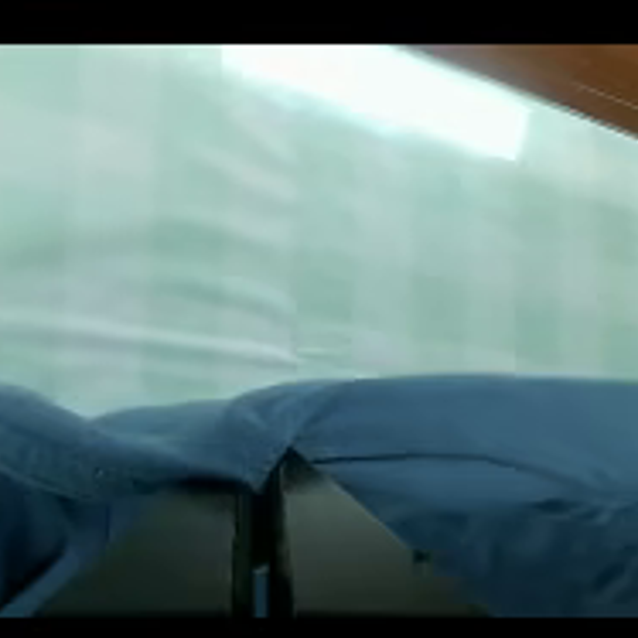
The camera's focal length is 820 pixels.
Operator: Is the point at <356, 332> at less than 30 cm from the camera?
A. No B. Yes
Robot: A.
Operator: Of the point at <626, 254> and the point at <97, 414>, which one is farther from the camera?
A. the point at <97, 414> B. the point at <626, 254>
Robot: B.
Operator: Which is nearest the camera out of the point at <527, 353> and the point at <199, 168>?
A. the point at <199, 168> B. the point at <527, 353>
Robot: A.
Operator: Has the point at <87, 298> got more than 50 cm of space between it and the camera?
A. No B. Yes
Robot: A.
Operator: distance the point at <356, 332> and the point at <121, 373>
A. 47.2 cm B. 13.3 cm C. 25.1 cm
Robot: B.
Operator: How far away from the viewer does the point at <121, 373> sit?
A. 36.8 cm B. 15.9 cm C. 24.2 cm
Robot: A.
